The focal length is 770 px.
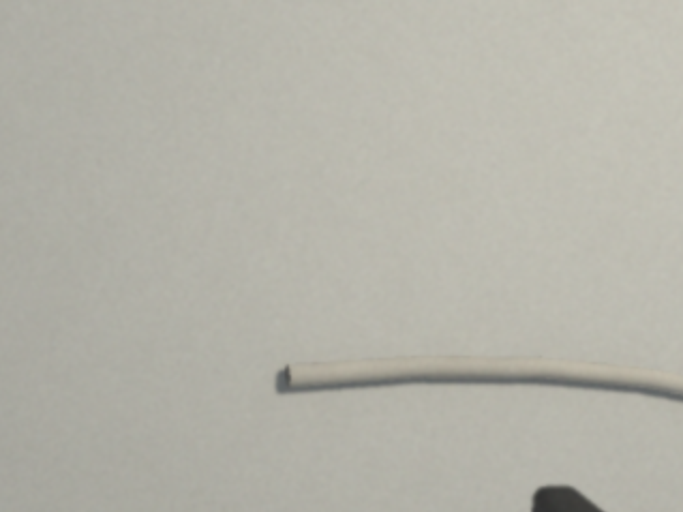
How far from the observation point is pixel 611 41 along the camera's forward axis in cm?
25.9

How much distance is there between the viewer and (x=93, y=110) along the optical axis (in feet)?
0.644

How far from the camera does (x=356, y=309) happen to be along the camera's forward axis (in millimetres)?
203

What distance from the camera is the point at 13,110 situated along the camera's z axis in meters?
0.190

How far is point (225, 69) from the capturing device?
0.212 m

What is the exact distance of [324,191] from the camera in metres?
0.210

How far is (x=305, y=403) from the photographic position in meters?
0.191
